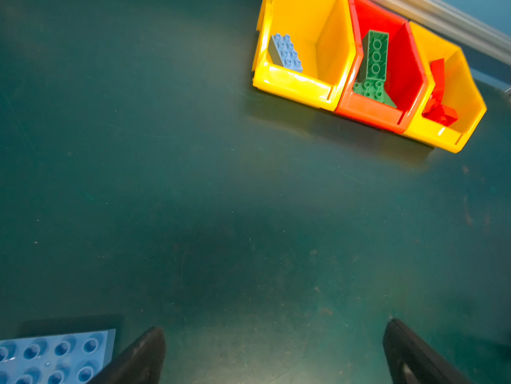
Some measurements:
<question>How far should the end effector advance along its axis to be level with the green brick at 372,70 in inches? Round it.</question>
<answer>12</answer>
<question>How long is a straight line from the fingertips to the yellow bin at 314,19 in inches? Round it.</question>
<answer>17</answer>
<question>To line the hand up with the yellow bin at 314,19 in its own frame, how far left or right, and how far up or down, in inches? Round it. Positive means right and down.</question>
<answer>(+3, -7)</answer>
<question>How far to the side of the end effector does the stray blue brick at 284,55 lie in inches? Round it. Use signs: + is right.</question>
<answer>+1</answer>
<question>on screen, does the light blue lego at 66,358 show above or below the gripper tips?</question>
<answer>below</answer>
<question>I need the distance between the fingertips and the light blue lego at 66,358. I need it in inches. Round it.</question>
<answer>6</answer>
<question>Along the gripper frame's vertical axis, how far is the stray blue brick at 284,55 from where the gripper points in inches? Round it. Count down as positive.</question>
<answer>-5</answer>
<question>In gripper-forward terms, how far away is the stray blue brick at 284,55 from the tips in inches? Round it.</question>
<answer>12</answer>
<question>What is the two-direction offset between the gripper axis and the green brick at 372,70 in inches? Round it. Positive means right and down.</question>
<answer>(+6, -4)</answer>
